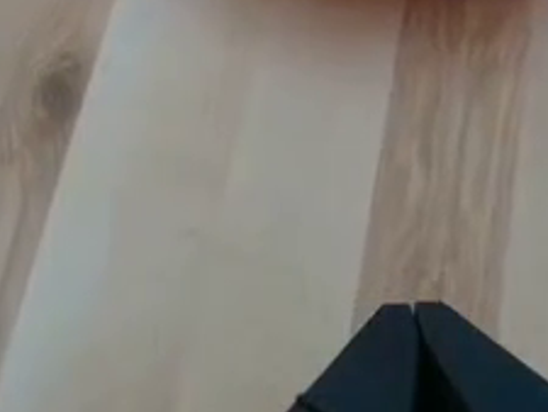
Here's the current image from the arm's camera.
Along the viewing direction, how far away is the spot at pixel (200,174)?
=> 226 mm.
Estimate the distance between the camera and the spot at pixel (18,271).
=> 208 mm.
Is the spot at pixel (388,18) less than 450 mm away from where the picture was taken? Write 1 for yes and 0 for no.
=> 1
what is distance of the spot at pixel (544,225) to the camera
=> 248 mm.
